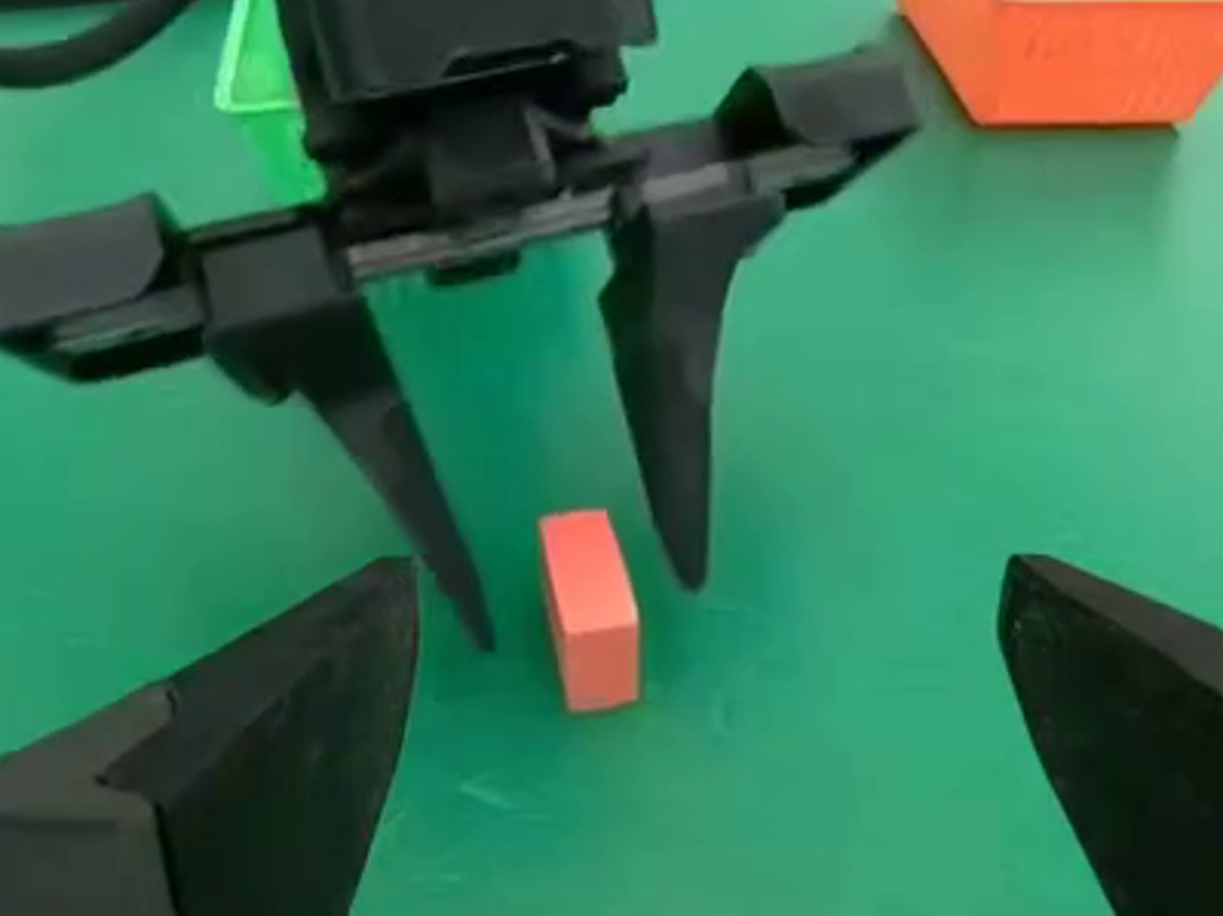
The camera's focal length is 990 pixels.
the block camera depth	8 inches
